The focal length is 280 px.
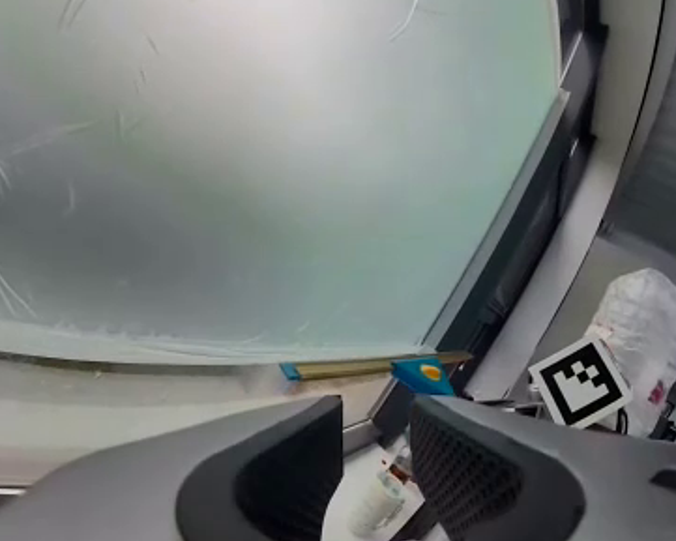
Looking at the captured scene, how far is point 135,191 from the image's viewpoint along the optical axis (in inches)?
10.14

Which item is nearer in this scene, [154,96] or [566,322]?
[154,96]

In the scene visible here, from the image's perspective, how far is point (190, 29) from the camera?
0.207 metres

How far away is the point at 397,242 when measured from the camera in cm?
59.7

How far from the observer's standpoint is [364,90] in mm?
363

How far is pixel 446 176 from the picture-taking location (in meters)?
0.603

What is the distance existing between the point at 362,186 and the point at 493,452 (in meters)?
0.435

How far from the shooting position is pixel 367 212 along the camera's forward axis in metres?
0.492

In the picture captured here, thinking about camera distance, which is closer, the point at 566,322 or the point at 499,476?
the point at 499,476

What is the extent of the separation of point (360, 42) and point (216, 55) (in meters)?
0.196

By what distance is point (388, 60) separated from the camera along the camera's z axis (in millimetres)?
358

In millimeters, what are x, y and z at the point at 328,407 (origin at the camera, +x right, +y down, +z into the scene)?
(-4, 52, 102)

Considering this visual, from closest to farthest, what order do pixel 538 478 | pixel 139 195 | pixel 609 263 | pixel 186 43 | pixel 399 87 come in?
pixel 538 478 < pixel 186 43 < pixel 139 195 < pixel 399 87 < pixel 609 263

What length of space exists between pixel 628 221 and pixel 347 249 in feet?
11.502

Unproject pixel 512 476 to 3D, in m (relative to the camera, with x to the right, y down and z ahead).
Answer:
(0.044, 0.055, 0.056)

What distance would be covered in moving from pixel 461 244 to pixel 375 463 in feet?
2.774

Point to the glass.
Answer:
[154,68]

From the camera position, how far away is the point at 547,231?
60.32 inches
